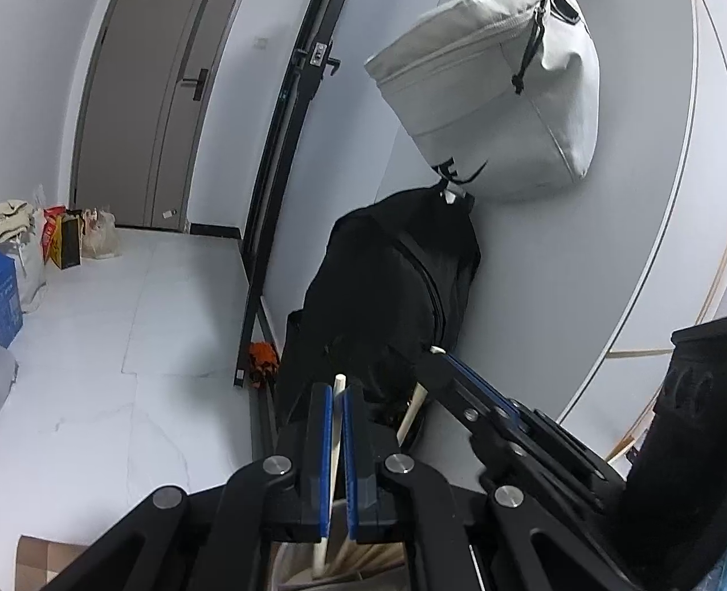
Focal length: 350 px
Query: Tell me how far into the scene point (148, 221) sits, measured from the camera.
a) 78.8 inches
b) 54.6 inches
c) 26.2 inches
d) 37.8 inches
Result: a)
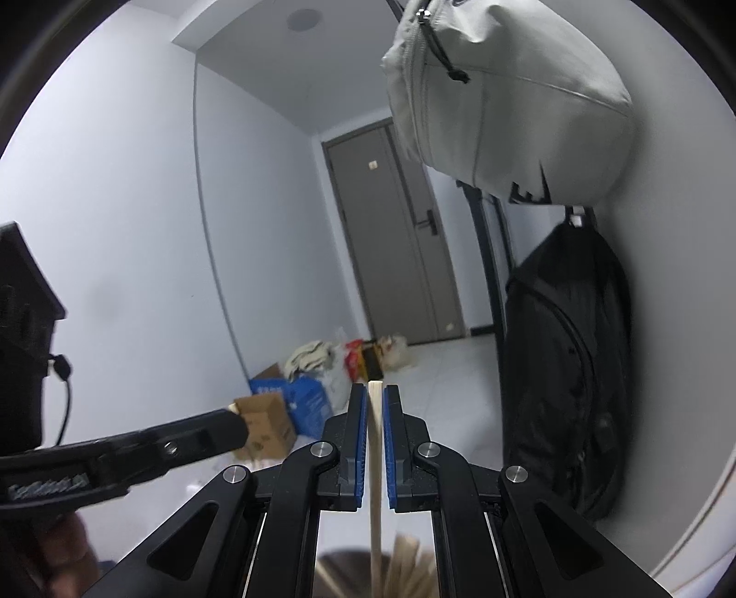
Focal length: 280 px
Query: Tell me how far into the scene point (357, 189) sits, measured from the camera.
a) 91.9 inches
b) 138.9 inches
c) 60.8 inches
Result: a)
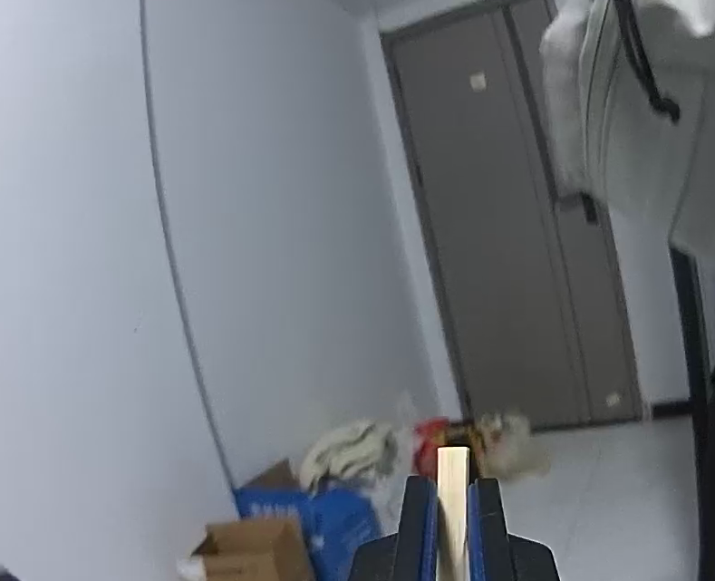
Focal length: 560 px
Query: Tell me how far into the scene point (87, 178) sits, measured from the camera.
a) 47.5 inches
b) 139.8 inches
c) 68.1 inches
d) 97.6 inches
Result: a)
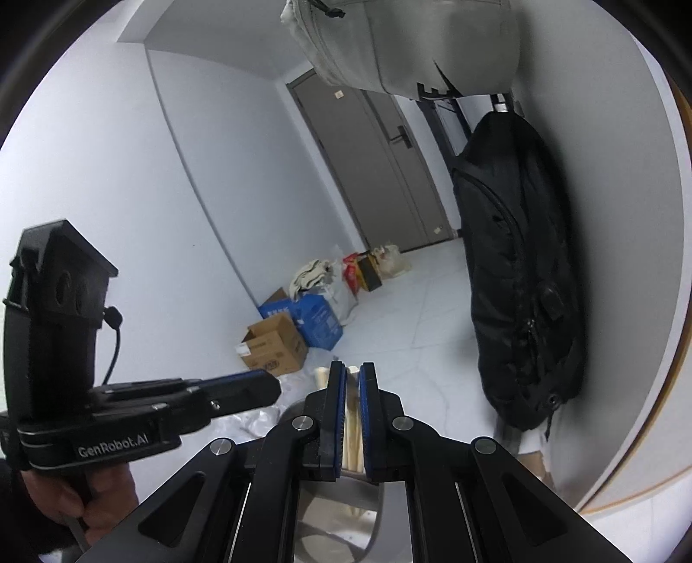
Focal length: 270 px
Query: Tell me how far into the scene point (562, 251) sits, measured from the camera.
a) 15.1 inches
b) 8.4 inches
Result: b)
